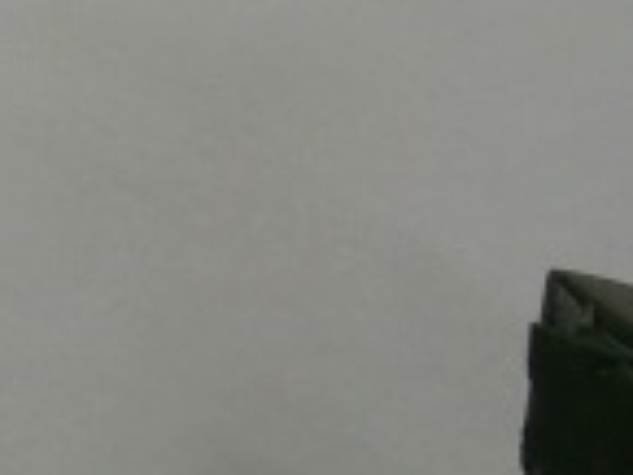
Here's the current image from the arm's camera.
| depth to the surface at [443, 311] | 6.3 inches |
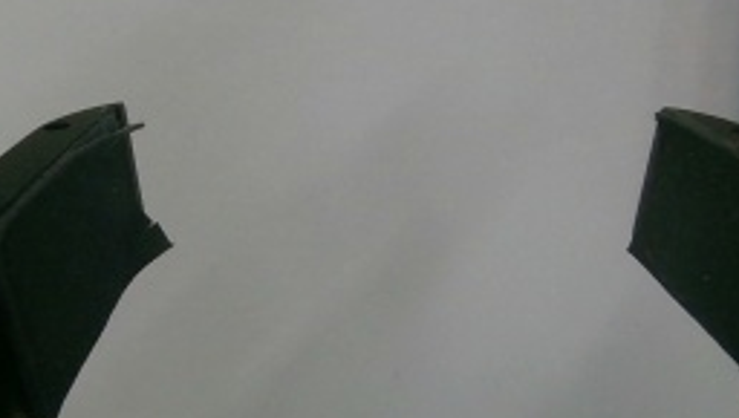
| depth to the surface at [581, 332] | 7.2 inches |
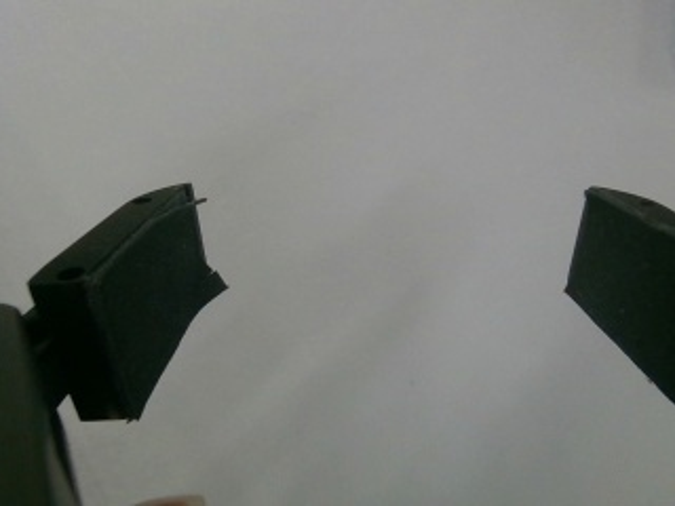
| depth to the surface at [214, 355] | 7.1 inches |
